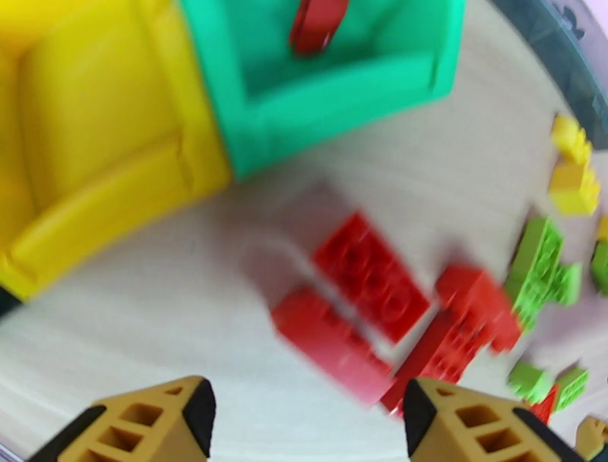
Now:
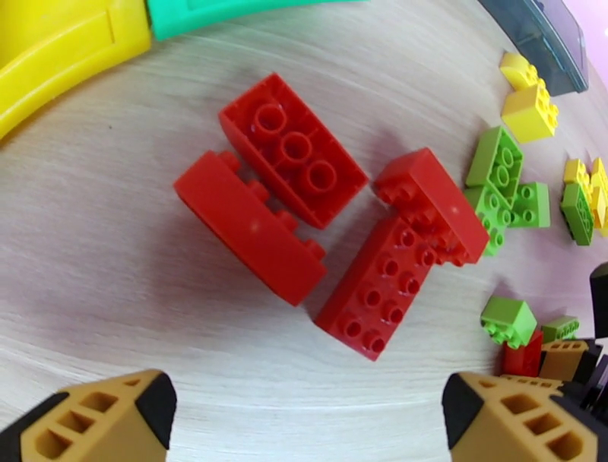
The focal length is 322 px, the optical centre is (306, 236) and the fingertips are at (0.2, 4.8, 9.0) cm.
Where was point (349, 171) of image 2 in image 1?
[417, 299]
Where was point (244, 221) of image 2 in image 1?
[335, 360]
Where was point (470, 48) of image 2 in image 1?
[526, 120]
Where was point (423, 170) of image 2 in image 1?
[477, 290]
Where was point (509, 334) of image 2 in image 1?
[529, 395]
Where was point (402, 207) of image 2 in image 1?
[456, 312]
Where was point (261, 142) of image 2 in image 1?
[345, 280]
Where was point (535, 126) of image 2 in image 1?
[577, 206]
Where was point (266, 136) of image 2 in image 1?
[350, 277]
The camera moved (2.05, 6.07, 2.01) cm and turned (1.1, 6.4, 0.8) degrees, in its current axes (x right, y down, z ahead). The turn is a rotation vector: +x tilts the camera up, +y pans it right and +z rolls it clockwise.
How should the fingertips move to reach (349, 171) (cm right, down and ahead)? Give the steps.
Same point in image 1: (417, 299)
Lens distortion: small
With the camera's turn undone = (417, 299) rotated by (-1.1, -6.4, -0.8) degrees = (379, 302)
Disparity in y = 302 − 171 = 131 px
Pixels from centre = 302 − 236 = 66 px
Depth = (focal length × move down − pixels from centre × move ahead) / disparity = (322 × 6.07 − 66 × 2.01) / 131 = (1954.54 − 132.66) / 131 = 1821.88 / 131 = 13.9 cm
Right of the camera = (x − centre x) × depth / focal length = (349 − 306) × 13.9 / 322 = 1.9 cm
Down from the camera = (y − centre y) × depth / focal length = (171 − 236) × 13.9 / 322 = -2.8 cm
From the fingertips = (right, down, depth) − fingertips = (1.9, -2.8, 13.9) − (0.2, 4.8, 9.0) = (1.7, -7.6, 4.9) cm
Is that point where the fingertips would close? no
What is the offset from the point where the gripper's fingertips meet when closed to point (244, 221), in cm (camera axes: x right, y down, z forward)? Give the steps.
Same point in image 1: (335, 360)
Lens distortion: small
With the camera's turn undone = (335, 360) rotated by (-1.1, -6.4, -0.8) degrees = (301, 366)
Disparity in y = 366 − 221 = 145 px
Pixels from centre = 366 − 236 = 130 px
Depth = (focal length × move down − pixels from centre × move ahead) / disparity = (322 × 6.07 − 130 × 2.01) / 145 = (1954.54 − 261.3) / 145 = 1693.24 / 145 = 11.7 cm
Right of the camera = (x − centre x) × depth / focal length = (244 − 306) × 11.7 / 322 = -2.3 cm
Down from the camera = (y − centre y) × depth / focal length = (221 − 236) × 11.7 / 322 = -0.5 cm
From the fingertips = (right, down, depth) − fingertips = (-2.3, -0.5, 11.7) − (0.2, 4.8, 9.0) = (-2.5, -5.3, 2.7) cm
Is that point where the fingertips would close? no
